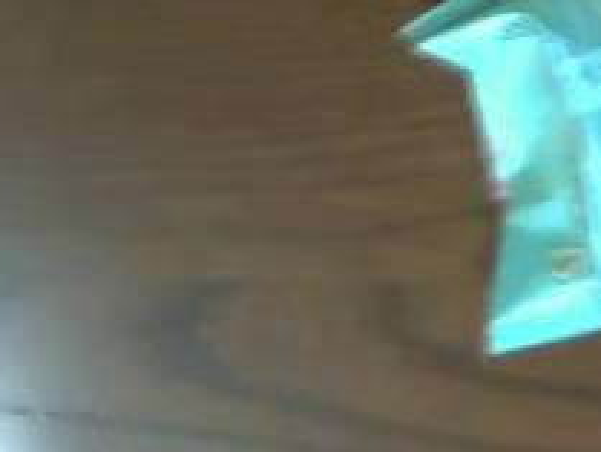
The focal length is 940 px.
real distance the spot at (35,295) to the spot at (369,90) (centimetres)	13.4
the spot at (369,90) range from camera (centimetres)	32.5
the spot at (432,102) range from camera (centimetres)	32.8
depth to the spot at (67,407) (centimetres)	32.8
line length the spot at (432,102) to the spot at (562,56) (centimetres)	4.6
